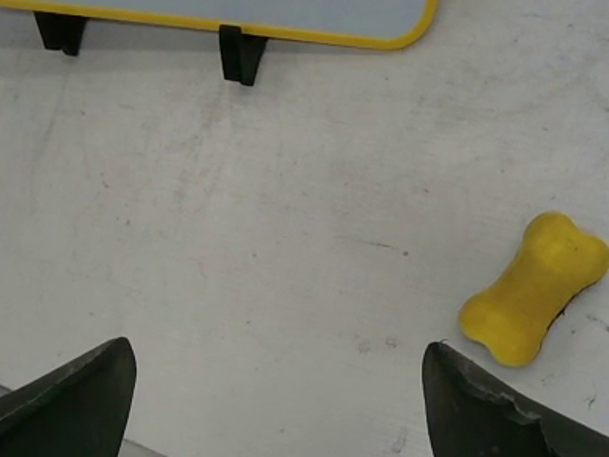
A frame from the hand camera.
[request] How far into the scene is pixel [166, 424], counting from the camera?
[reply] About 14.3 inches.
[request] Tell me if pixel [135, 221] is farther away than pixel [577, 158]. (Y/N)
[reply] Y.
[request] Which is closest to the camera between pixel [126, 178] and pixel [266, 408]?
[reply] Pixel [266, 408].
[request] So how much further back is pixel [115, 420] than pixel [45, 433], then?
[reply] About 1.4 inches.
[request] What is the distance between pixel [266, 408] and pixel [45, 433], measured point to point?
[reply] About 10.0 inches.
